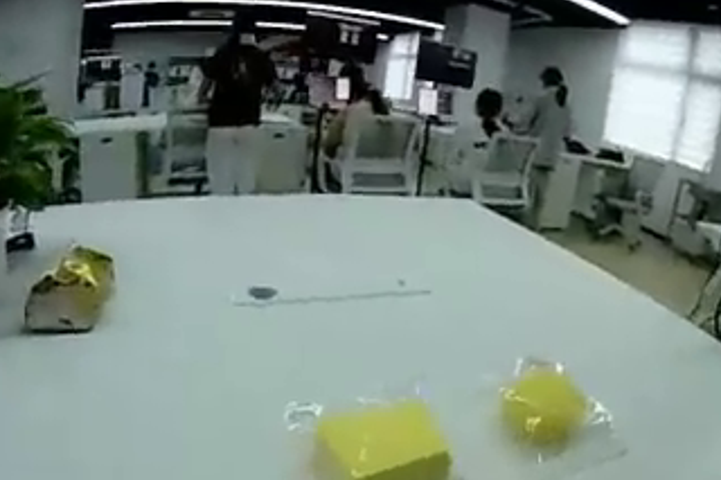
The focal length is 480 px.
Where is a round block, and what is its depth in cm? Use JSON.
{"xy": [546, 406], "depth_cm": 42.0}
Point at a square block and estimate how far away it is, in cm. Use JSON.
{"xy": [384, 456], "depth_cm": 33.6}
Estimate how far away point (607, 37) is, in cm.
493.5
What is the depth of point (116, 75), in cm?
446.2
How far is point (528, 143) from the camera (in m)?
2.892
